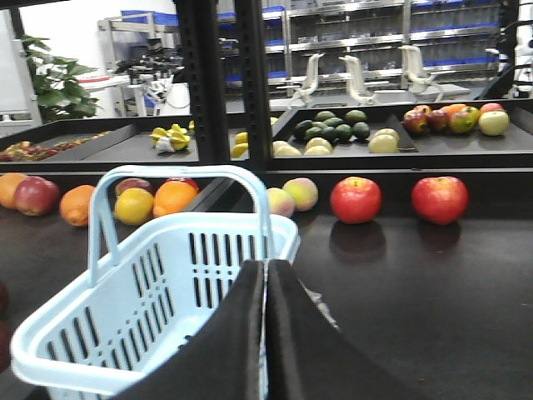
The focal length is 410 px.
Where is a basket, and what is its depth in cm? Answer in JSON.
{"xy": [145, 296], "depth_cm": 49.5}
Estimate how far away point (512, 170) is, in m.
0.842
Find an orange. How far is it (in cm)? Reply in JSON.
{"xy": [175, 195], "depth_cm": 86.5}
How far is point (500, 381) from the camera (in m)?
0.435
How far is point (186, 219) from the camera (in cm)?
53.6
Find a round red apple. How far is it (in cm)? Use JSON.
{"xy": [439, 199], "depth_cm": 75.5}
